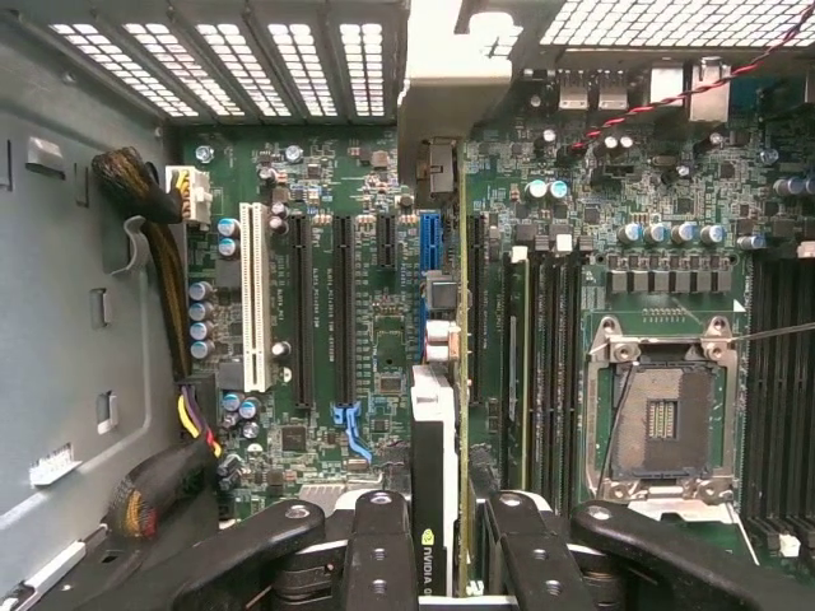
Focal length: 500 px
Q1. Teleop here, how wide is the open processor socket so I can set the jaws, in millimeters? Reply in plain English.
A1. I'd say 77 mm.

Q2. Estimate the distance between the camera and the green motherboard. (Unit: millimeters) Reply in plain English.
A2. The depth is 236 mm.

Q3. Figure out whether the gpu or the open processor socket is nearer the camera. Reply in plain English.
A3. The gpu is closer.

